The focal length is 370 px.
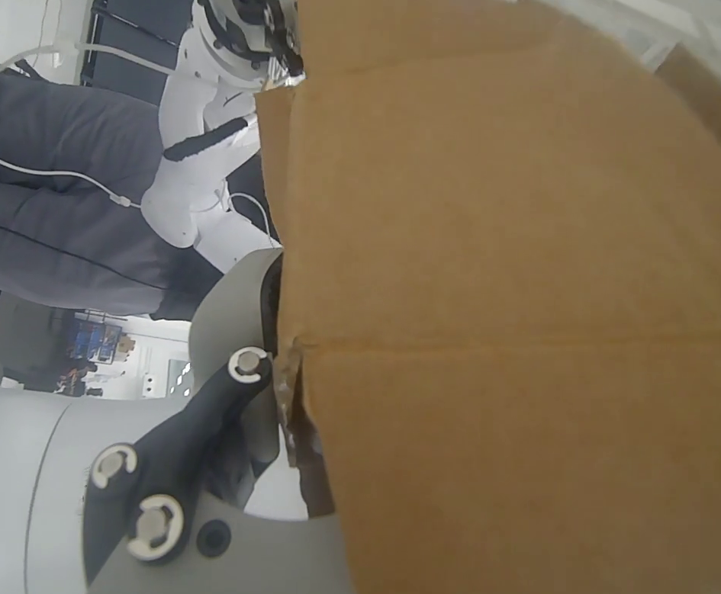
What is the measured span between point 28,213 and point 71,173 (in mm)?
102

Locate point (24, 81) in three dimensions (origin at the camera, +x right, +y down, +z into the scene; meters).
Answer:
(-0.593, -0.386, 0.524)

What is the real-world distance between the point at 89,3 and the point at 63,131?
4256mm

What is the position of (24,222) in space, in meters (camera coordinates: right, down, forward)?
(-0.576, -0.129, 0.526)

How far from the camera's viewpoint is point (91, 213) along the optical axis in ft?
1.868

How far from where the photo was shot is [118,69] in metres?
3.558

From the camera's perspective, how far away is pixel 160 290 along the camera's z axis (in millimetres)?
674

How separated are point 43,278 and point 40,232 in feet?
0.271

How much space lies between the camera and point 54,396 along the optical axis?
32.7cm

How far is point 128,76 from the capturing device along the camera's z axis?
11.724ft

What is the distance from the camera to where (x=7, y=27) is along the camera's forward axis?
5.208 feet

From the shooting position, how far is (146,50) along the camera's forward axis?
3.392 m

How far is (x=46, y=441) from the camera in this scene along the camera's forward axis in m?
0.274

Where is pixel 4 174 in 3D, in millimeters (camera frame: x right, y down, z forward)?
(-633, -221, 533)

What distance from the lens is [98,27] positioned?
3326 millimetres

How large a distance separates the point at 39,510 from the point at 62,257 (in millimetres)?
483
